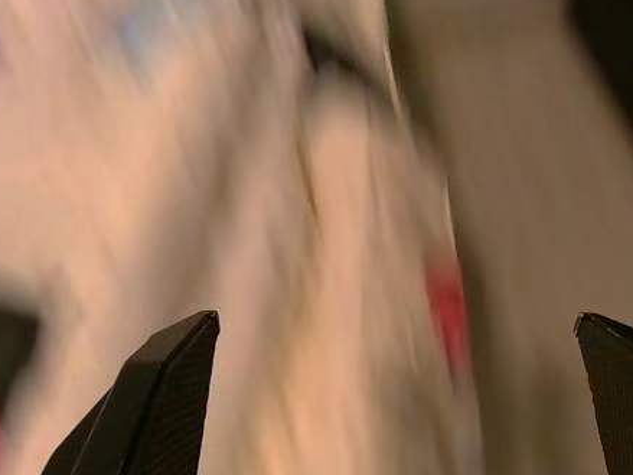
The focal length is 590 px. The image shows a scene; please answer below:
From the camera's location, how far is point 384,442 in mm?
273

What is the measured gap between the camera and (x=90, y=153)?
376 mm

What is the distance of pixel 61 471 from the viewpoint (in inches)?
2.75

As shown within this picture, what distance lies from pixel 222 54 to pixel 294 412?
0.645ft

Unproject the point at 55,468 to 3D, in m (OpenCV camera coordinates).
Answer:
(-0.031, 0.028, 0.071)

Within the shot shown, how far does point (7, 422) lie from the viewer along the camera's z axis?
0.965 feet

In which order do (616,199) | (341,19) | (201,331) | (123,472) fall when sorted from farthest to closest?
(616,199), (341,19), (201,331), (123,472)

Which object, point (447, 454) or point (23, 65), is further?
point (23, 65)

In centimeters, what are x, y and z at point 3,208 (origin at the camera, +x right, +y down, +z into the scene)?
(-18.8, -1.7, 36.0)

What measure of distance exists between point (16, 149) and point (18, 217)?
5.4cm

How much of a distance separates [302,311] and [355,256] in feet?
0.146

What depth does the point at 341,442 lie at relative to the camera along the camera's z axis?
0.896ft

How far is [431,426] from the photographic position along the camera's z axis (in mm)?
282

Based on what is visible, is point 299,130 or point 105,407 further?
point 299,130

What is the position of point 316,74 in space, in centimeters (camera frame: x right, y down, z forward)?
(0.0, -10.3, 37.3)

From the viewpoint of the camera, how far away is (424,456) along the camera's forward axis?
0.899 ft

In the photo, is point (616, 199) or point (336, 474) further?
point (616, 199)

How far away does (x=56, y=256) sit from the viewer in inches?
13.36

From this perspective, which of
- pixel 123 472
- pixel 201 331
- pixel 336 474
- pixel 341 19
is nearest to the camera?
pixel 123 472

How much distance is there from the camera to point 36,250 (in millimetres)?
342

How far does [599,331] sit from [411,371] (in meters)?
0.194

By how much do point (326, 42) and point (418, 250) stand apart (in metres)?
0.155

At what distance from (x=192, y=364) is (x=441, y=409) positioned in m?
0.222
